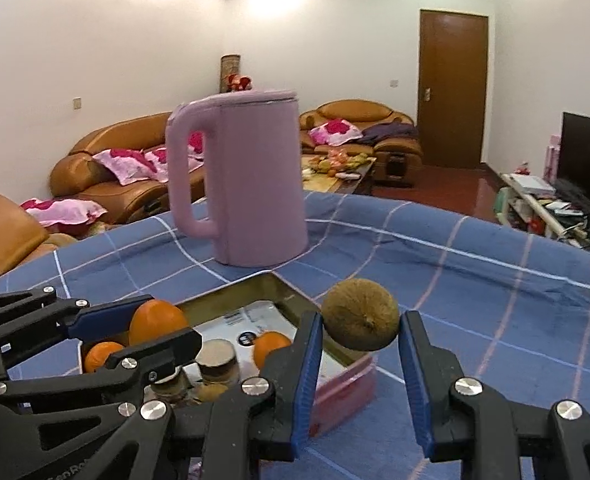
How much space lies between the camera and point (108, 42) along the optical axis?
7.801 feet

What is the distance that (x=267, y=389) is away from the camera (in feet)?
0.261

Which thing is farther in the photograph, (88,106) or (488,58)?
(488,58)

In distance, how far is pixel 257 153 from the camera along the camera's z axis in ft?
1.282

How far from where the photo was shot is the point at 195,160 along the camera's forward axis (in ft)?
9.078

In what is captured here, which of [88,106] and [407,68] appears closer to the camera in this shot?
[88,106]

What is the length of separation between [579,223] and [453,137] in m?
2.967

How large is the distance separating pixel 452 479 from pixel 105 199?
2150mm

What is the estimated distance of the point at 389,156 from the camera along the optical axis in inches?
122.61

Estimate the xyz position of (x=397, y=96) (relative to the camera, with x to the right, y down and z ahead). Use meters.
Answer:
(1.211, -1.788, 3.823)

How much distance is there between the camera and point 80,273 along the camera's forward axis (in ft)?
1.302

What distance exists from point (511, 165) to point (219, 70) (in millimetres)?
3849

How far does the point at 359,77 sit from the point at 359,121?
687 mm

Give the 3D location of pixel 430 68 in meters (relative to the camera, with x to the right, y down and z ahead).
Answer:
(1.590, -2.128, 3.577)

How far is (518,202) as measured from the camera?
70.62 inches

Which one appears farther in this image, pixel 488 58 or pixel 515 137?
pixel 488 58

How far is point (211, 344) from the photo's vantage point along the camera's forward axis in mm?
261

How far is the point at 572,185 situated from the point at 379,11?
3.308 metres

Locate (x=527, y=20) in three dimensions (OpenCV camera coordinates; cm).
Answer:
(202.1, -205.0, 210.0)

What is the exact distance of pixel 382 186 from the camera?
10.576ft

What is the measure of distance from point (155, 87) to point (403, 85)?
289.6cm

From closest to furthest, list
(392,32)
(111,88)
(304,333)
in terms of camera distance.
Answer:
1. (304,333)
2. (111,88)
3. (392,32)

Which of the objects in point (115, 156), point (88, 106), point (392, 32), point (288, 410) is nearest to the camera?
point (288, 410)
